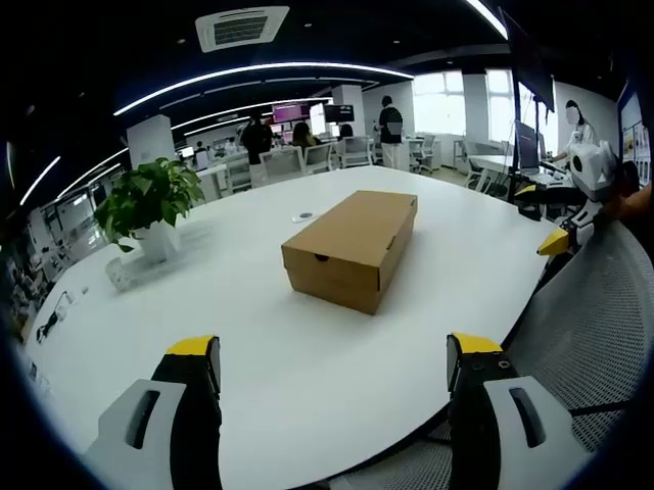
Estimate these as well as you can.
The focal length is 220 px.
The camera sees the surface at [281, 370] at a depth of 0.23 m.
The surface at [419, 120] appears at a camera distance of 4.84 m.
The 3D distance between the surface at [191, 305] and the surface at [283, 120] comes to 3.45 m.
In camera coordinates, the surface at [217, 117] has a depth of 5.08 m.
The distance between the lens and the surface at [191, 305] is 0.34 m.
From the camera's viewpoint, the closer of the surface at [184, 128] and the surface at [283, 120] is the surface at [283, 120].
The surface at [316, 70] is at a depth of 4.22 m.
